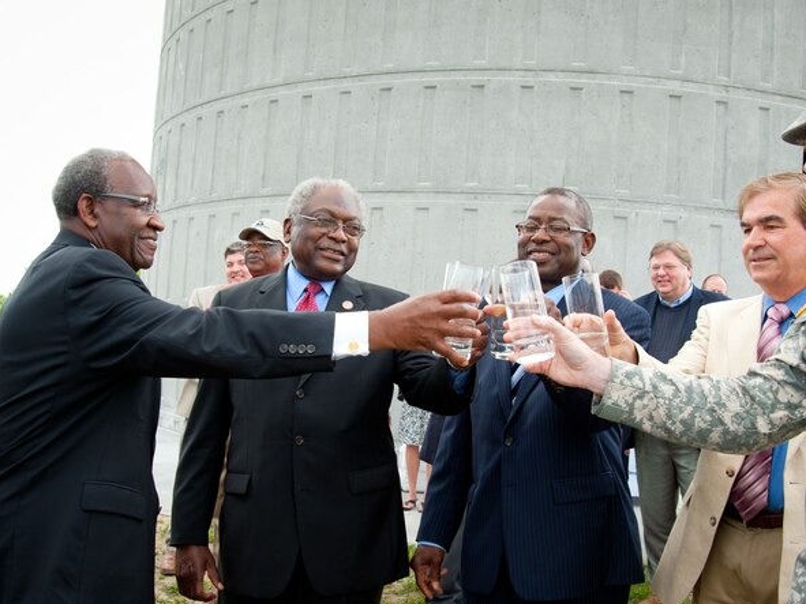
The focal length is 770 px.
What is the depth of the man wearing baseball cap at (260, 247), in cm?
471.1
